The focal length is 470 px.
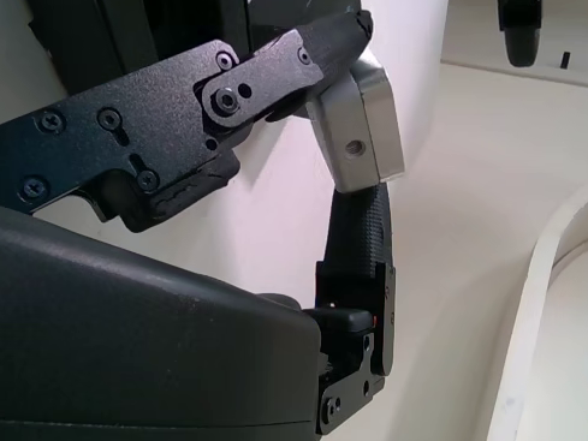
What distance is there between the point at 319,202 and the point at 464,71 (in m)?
1.322

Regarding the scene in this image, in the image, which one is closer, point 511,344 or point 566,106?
point 511,344

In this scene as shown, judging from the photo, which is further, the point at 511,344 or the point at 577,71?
the point at 577,71

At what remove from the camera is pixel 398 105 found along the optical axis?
2.254ft

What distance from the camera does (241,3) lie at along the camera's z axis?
21.8 centimetres

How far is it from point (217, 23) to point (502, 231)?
44.06 inches

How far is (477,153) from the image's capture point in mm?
1346

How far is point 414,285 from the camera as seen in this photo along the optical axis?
1.129 m

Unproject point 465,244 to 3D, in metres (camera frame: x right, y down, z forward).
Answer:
(0.422, 0.058, 1.172)

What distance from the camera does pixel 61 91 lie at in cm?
19.4

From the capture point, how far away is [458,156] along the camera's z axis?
4.433 feet

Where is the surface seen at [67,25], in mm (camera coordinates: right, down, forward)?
(-82, -70, 165)

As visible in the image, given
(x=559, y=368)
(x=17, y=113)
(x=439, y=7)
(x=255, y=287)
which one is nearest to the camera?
(x=17, y=113)

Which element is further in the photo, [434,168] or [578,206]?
[434,168]

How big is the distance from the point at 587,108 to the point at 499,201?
1.506ft

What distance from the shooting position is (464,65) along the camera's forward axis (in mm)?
1634

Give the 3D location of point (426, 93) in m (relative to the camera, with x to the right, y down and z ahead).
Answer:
(0.235, -0.227, 0.834)

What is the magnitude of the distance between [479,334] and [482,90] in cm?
85.2

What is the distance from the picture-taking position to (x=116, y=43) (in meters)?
0.162

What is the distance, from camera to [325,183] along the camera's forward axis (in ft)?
1.704

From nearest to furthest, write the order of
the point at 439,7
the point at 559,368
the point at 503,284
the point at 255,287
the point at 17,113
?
the point at 17,113 → the point at 255,287 → the point at 439,7 → the point at 559,368 → the point at 503,284

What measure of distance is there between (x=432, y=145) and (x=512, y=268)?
0.447 meters

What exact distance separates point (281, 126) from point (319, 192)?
13.9 cm
